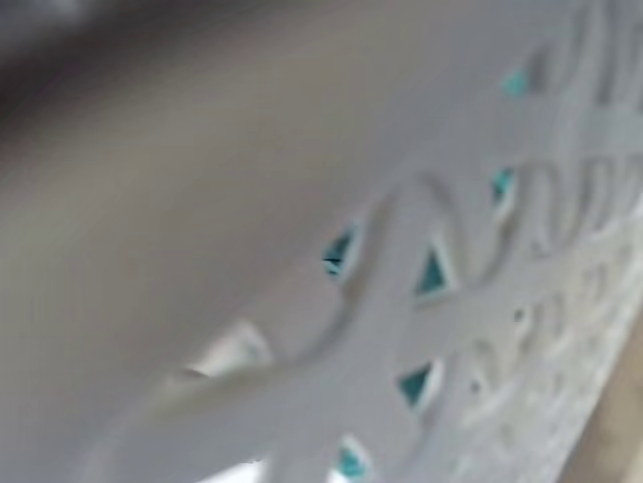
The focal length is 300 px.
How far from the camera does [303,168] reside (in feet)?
0.172

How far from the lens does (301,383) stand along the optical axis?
57mm

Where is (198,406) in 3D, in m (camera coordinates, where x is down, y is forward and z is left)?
(0.034, 0.069, 0.025)

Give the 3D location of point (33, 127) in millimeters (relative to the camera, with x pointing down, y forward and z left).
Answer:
(-16, 39, 36)

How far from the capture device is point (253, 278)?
3.9 centimetres

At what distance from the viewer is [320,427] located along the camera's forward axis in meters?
0.063

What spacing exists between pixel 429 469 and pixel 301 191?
0.061 meters

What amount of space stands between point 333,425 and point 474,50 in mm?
71

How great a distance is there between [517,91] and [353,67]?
2.7cm

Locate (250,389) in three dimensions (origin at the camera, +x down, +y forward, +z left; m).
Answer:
(0.032, 0.072, 0.014)

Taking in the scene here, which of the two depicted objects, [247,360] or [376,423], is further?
[247,360]

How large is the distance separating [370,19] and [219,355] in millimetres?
70

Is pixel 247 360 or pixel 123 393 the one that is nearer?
pixel 123 393

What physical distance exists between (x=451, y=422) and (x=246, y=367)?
4.7 cm

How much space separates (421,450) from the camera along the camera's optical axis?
0.060 m

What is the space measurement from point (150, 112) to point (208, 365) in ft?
0.157

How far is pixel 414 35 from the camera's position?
5.5cm

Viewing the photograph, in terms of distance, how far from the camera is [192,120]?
4.5cm

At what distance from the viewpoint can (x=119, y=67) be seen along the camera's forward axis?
0.041 m

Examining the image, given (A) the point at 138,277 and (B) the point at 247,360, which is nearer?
(A) the point at 138,277

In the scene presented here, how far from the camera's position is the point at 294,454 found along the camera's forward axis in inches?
2.37
